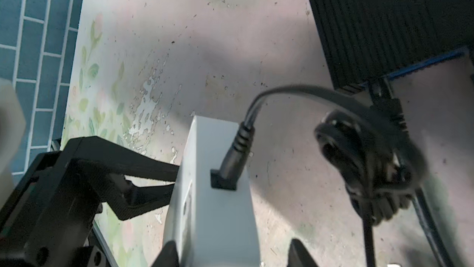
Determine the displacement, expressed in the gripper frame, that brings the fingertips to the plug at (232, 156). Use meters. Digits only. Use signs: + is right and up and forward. [+0.002, +0.032, +0.012]
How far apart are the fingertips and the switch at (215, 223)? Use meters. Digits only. 0.017
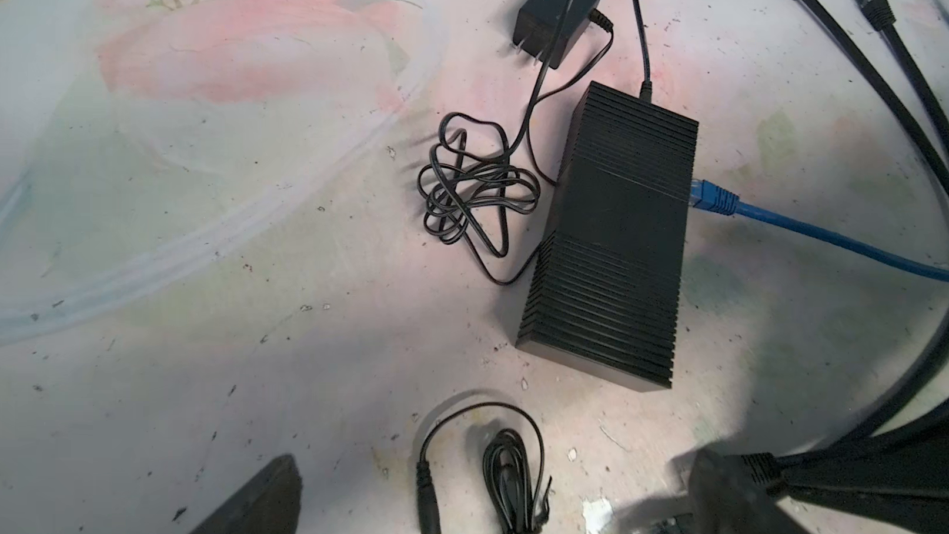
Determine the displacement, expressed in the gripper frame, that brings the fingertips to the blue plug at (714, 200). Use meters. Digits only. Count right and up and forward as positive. [+0.128, +0.007, +0.144]
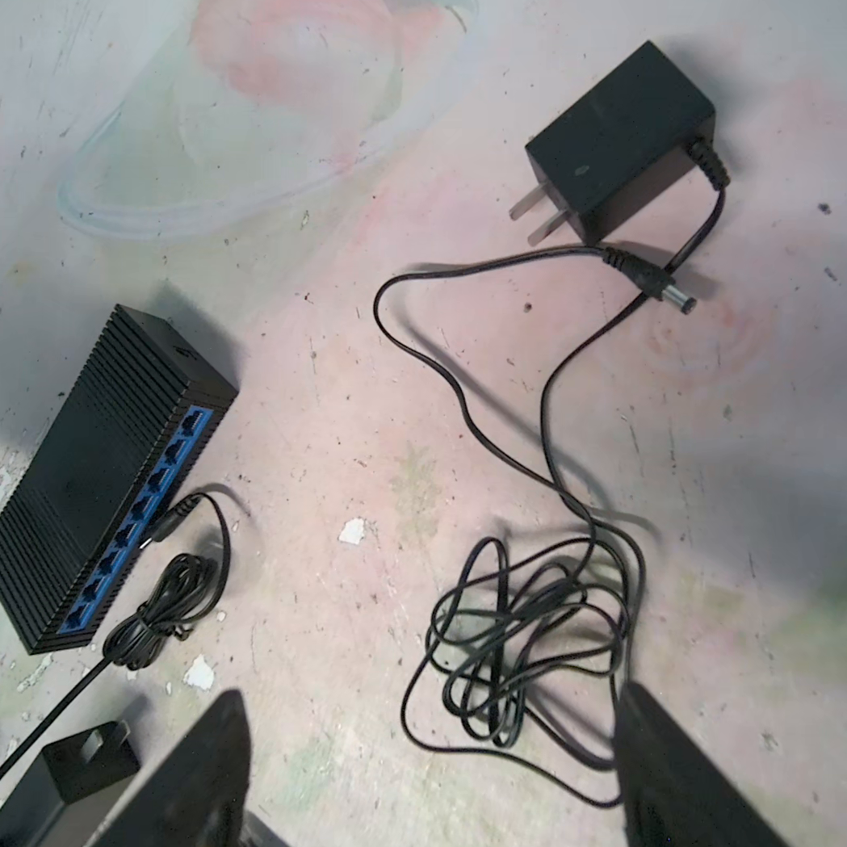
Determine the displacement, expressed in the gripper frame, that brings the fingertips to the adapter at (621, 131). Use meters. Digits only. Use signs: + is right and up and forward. [+0.066, +0.082, +0.130]
